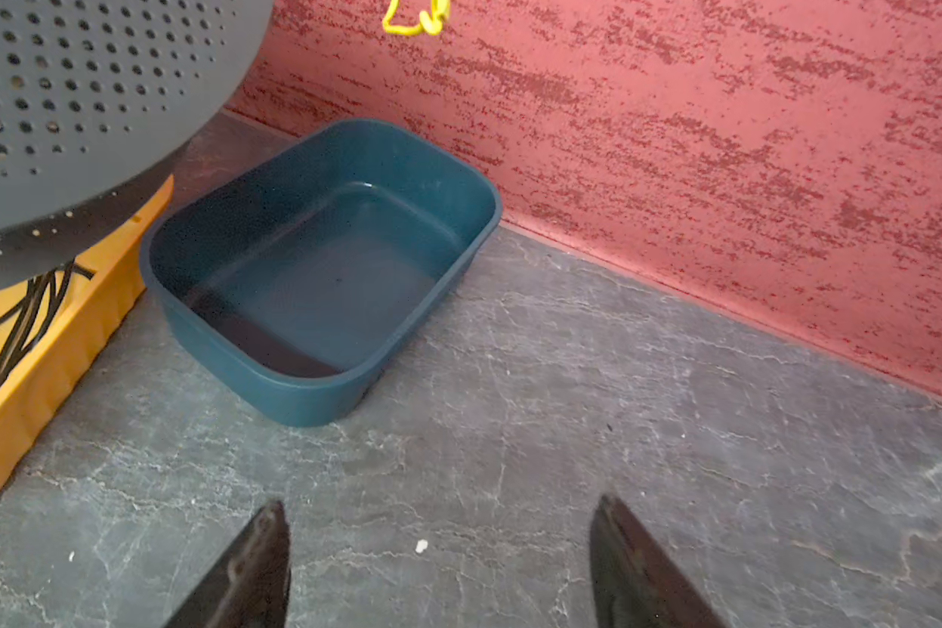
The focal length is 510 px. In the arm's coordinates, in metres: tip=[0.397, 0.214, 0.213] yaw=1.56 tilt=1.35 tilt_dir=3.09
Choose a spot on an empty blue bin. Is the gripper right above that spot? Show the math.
Empty blue bin: pixel (313, 405)
Spot straight below the gripper: below the picture
Error right in the picture ≈ -0.034 m
Error up in the picture ≈ 0.120 m
Picture right, in the arm's axes = (cos(yaw), sin(yaw)) = (cos(1.56), sin(1.56)) = (0.011, 1.000)
Picture up, in the arm's axes = (-sin(yaw), cos(yaw)) = (-1.000, 0.011)
Move = error right × picture right + error up × picture up = -0.034 × (0.011, 1.000) + 0.120 × (-1.000, 0.011) = (-0.120, -0.033) m
New position = tip + move = (0.397, 0.214) + (-0.120, -0.033) = (0.277, 0.181) m
Distance to move = √((-0.120)² + (-0.033)²) = 0.124 m
Lined up (within 0.02 m)? 0.124 ≥ 0.02, so no
